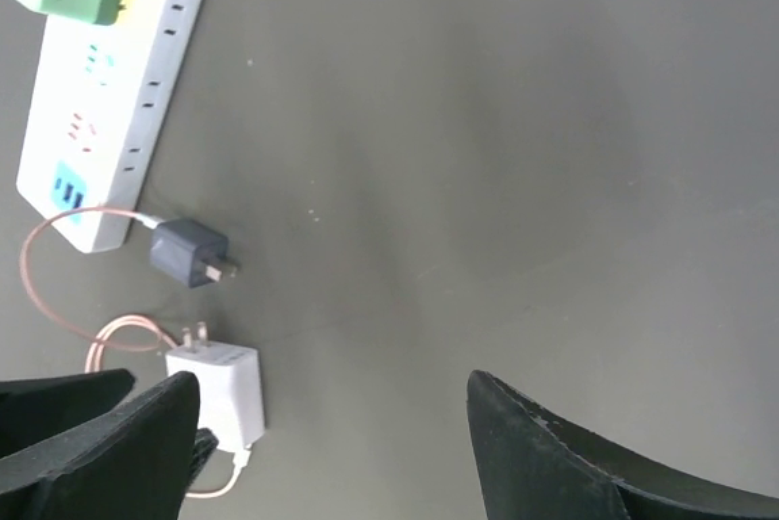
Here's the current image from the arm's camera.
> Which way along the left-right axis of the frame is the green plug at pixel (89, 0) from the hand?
left
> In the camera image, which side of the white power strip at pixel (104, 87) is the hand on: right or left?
right
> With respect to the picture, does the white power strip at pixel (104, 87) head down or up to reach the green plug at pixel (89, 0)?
up
